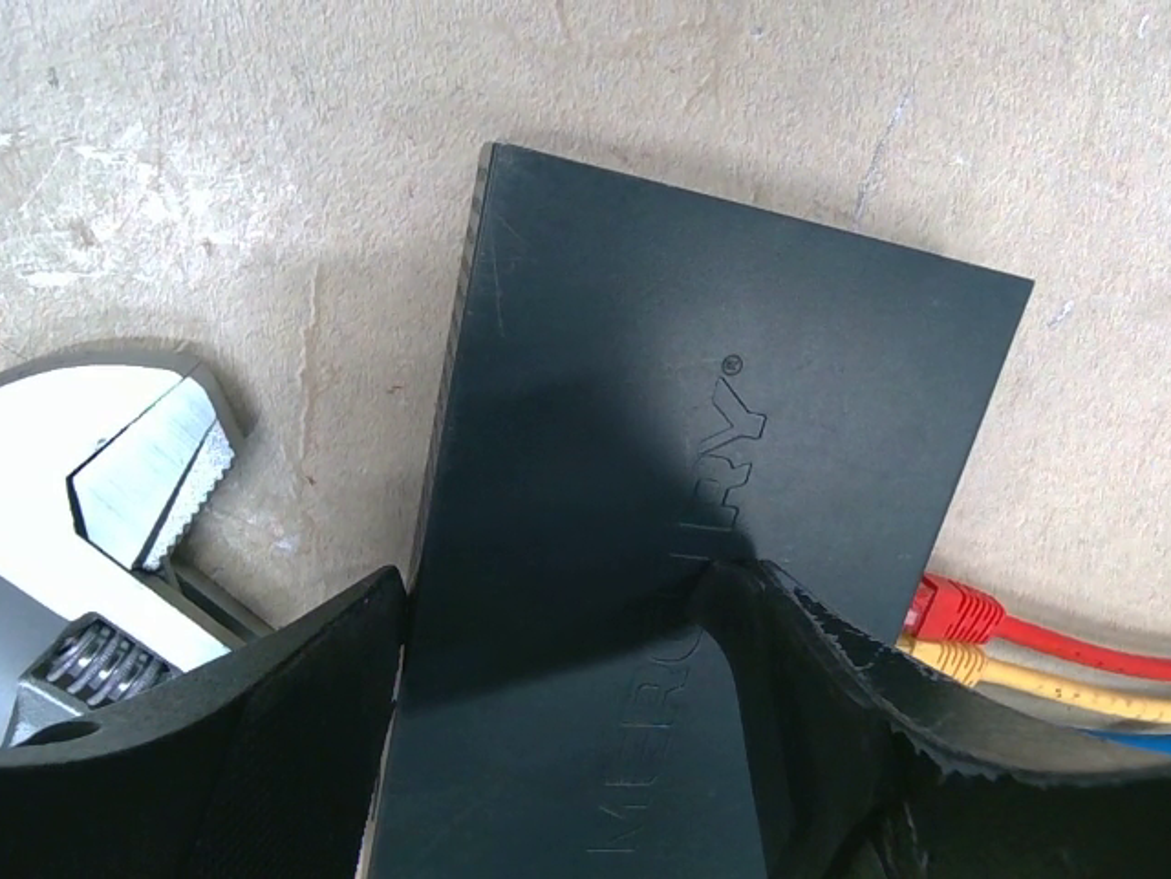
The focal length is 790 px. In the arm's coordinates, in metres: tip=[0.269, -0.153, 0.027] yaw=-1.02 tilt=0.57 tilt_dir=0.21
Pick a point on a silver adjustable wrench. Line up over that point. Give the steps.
Silver adjustable wrench: at (68, 466)
Where the gripper would land: (579, 575)
Error right in the picture: about -0.083 m
Error up in the picture: about 0.027 m
Picture right, in the arm's axes = (cos(yaw), sin(yaw)) = (cos(-1.02), sin(-1.02)) = (0.523, -0.852)
Picture up, in the arm's axes = (-sin(yaw), cos(yaw)) = (0.852, 0.523)
Move = error right * picture right + error up * picture up = -0.083 * (0.523, -0.852) + 0.027 * (0.852, 0.523) = (-0.020, 0.085) m
New position = tip + move = (0.269, -0.153) + (-0.020, 0.085) = (0.249, -0.068) m
Length of the move = sqrt((-0.020)^2 + 0.085^2) = 0.087 m
Lined up already (within 0.02 m)? 0.087 >= 0.02, so no
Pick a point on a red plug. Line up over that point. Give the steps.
Red plug: at (956, 614)
Where the gripper would land: (579, 575)
Error right in the picture: about 0.087 m
Error up in the picture: about -0.021 m
Picture right, in the arm's axes = (cos(yaw), sin(yaw)) = (cos(-1.02), sin(-1.02)) = (0.523, -0.852)
Picture up, in the arm's axes = (-sin(yaw), cos(yaw)) = (0.852, 0.523)
Move = error right * picture right + error up * picture up = 0.087 * (0.523, -0.852) + (-0.021) * (0.852, 0.523) = (0.028, -0.085) m
New position = tip + move = (0.269, -0.153) + (0.028, -0.085) = (0.297, -0.238) m
Length of the move = sqrt(0.028^2 + (-0.085)^2) = 0.089 m
Lined up already (within 0.02 m)? 0.089 >= 0.02, so no
